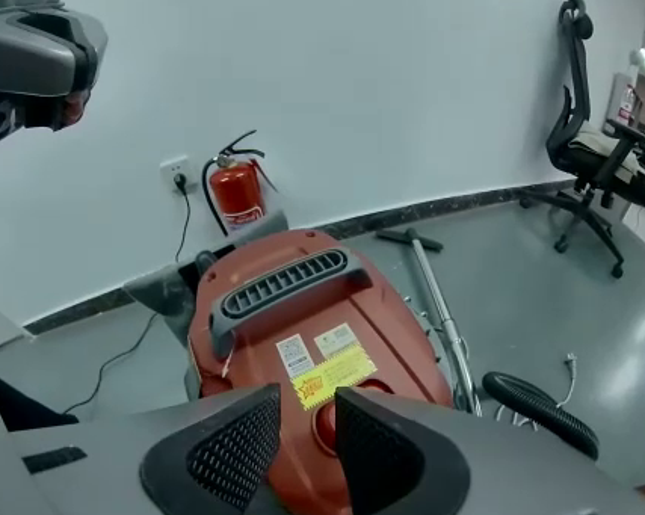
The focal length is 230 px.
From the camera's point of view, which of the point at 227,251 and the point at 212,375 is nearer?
the point at 212,375

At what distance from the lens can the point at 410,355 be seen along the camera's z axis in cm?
16.3

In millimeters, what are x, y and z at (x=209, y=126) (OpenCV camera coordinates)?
(-299, -359, 528)

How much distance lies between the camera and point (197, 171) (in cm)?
58.2

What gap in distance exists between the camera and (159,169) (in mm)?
540

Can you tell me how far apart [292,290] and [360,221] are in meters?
0.78

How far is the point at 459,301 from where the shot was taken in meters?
0.68

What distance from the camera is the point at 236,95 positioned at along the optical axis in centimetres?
50.6

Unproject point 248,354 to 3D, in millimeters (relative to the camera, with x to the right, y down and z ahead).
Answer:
(-56, 74, 159)

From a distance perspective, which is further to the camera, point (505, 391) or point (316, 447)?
point (505, 391)

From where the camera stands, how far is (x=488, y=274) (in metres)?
0.76

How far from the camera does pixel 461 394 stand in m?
0.45

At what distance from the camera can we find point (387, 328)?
0.576ft

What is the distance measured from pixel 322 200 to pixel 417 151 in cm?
39.9

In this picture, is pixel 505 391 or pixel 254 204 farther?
pixel 254 204

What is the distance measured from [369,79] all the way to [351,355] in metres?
0.74

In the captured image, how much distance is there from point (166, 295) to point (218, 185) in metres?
0.35

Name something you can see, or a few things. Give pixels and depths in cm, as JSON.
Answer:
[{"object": "round red button", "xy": [325, 431], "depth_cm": 12.5}]
